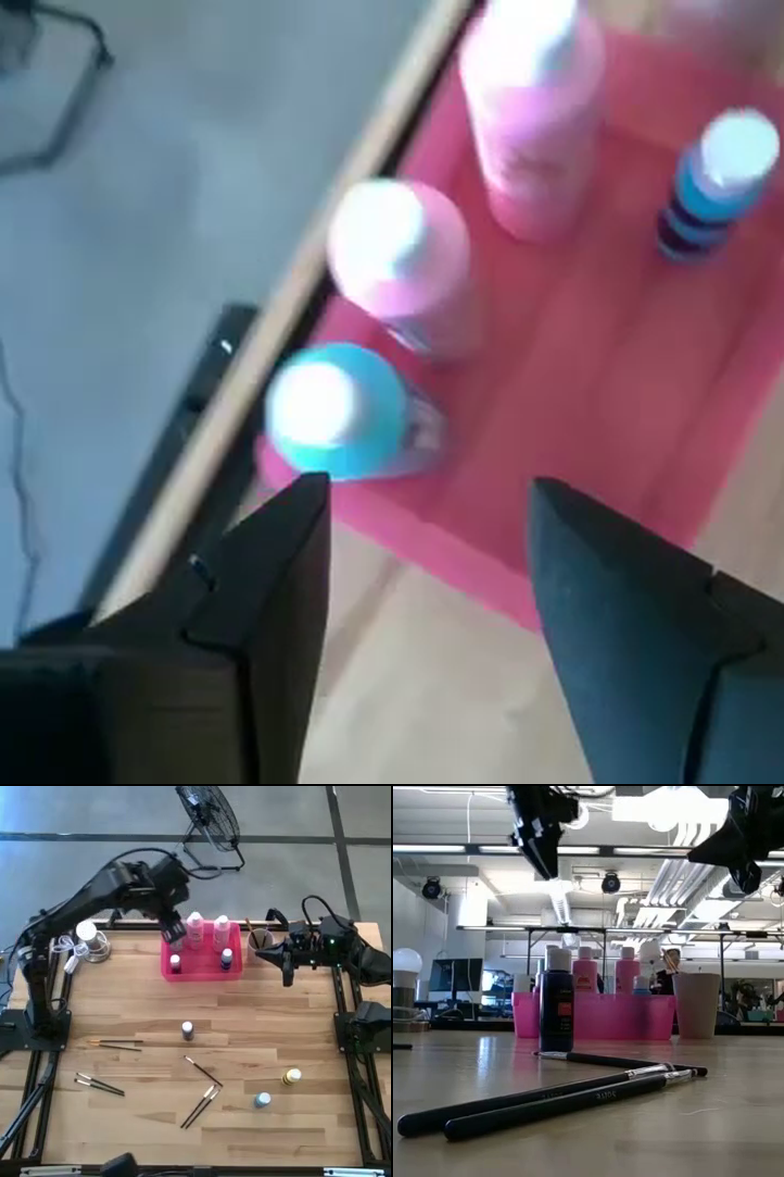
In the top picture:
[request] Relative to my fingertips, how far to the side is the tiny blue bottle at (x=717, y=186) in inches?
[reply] Right by 4.9 inches.
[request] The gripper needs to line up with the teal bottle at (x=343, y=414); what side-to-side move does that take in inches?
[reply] Left by 0.7 inches.
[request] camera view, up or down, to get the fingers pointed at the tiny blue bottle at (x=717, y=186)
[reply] Up.
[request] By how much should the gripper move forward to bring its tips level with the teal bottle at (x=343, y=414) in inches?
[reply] ~4.4 inches.
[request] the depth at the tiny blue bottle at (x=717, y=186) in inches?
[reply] ~10.5 inches.
